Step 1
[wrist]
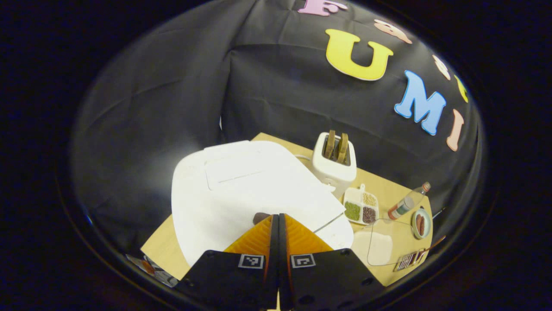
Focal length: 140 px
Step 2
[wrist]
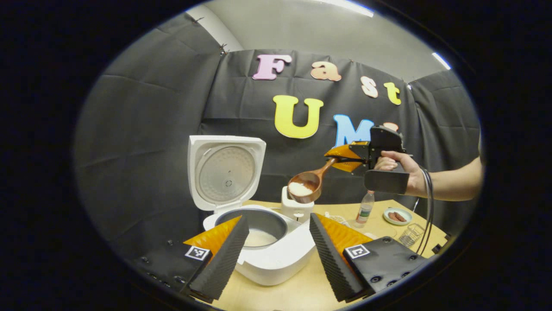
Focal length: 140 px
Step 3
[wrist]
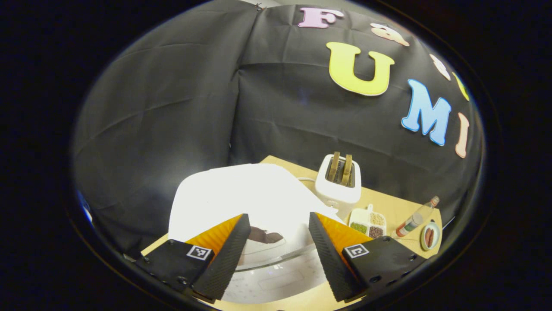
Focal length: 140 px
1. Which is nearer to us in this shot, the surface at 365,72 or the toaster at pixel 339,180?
The toaster at pixel 339,180.
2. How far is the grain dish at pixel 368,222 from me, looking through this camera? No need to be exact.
38 cm.
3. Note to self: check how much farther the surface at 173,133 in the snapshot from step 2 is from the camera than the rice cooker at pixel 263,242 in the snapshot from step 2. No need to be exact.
24 cm.
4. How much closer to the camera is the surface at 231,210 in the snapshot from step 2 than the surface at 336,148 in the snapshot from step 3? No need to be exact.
27 cm.
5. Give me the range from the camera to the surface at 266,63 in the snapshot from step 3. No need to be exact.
61 cm.
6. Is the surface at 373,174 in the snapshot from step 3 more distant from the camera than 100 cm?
No.
